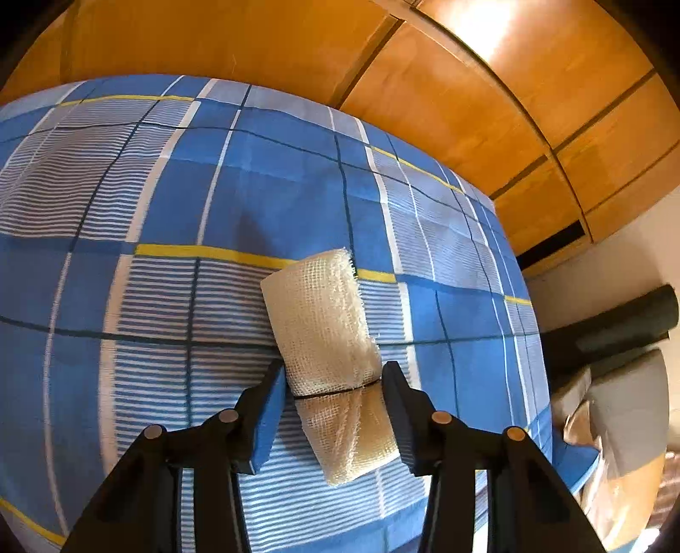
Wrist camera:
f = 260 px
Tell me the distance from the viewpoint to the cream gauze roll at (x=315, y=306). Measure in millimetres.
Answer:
118 mm
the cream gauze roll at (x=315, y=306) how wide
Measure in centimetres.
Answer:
4.4 cm
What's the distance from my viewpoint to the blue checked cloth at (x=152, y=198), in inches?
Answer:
4.7 in
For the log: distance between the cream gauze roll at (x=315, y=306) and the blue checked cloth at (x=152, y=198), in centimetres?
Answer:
11.6 cm
